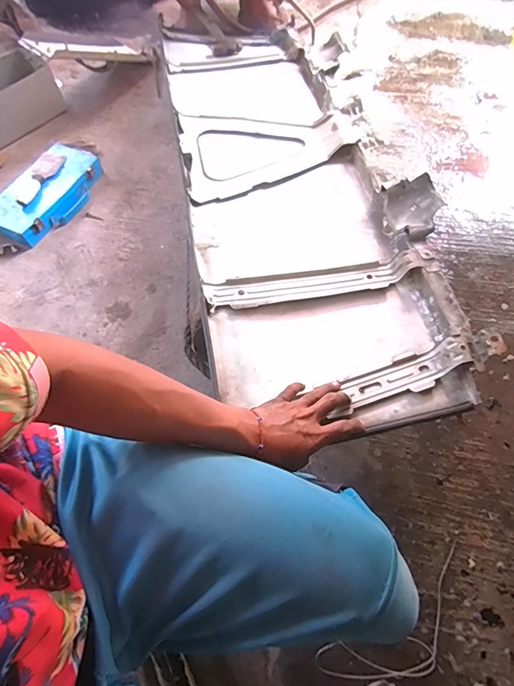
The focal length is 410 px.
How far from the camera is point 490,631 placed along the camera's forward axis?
62.3 centimetres

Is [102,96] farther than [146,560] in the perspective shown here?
Yes

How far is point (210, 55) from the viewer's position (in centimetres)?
122.4

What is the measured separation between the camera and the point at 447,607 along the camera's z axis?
25.17 inches

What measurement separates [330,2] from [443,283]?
5.550ft

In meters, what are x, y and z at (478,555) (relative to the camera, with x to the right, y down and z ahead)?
(0.367, 0.352, 0.674)

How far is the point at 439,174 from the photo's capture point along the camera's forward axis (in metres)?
1.128

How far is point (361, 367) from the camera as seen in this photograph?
63.0 cm

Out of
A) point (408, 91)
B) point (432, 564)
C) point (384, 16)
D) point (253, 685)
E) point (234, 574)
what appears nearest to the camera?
point (234, 574)

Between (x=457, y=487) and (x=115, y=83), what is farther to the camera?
(x=115, y=83)

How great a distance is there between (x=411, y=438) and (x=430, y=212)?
0.421 meters

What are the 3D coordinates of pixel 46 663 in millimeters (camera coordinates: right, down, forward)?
(-157, 240, 304)

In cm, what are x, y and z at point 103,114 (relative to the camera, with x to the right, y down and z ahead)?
(-49.5, -73.7, 130.9)

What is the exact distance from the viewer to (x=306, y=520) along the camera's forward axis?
1.263ft

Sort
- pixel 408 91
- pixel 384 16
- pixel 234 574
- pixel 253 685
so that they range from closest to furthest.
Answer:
pixel 234 574
pixel 253 685
pixel 408 91
pixel 384 16

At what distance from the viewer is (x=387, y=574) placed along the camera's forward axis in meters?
0.375

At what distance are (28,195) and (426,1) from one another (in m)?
1.772

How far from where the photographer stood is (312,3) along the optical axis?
1.719 metres

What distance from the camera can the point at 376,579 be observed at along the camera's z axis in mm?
370

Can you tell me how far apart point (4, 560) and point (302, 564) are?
25.2 centimetres

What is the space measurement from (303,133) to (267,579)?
941mm

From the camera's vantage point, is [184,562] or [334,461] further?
[334,461]

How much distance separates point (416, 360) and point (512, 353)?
0.367 meters
